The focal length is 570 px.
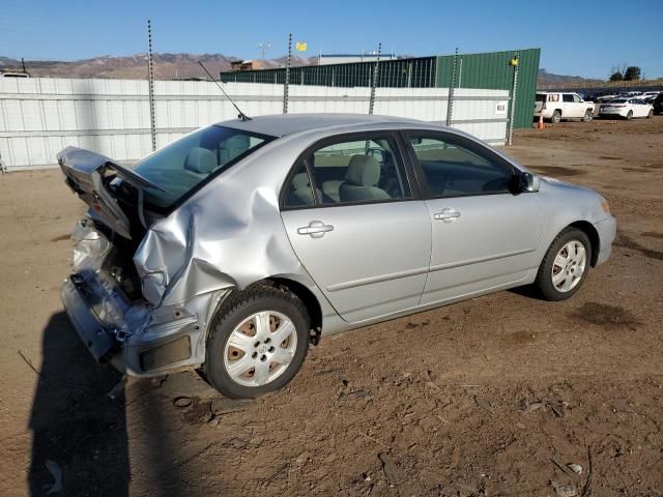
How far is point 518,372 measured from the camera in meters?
3.76

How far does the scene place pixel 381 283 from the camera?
3707 millimetres

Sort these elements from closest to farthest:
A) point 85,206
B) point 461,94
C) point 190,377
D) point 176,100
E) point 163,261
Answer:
point 163,261, point 190,377, point 85,206, point 176,100, point 461,94

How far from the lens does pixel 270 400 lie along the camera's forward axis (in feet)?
11.2

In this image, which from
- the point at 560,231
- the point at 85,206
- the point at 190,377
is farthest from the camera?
the point at 85,206

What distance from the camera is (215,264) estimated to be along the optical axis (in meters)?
2.96

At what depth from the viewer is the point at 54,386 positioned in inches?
137

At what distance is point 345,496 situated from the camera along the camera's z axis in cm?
261

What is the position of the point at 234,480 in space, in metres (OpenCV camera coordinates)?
(-0.46, 1.10, 2.71)

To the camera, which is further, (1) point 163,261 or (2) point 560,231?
(2) point 560,231

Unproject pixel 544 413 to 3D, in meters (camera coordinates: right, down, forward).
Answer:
(1.22, 0.95, 3.29)

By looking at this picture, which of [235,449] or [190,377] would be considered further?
[190,377]

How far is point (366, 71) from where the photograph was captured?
2656 centimetres

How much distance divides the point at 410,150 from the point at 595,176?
998 centimetres

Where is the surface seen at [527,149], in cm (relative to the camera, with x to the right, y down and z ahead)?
(615, -310, 1798)

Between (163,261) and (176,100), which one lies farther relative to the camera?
(176,100)

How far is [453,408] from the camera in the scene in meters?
3.33

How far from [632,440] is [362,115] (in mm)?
2685

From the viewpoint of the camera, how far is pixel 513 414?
3.27 metres

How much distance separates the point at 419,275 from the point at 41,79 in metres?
9.65

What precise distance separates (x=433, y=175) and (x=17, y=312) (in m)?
3.39

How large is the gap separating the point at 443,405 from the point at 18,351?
285 centimetres

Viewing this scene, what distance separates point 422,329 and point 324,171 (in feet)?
5.06
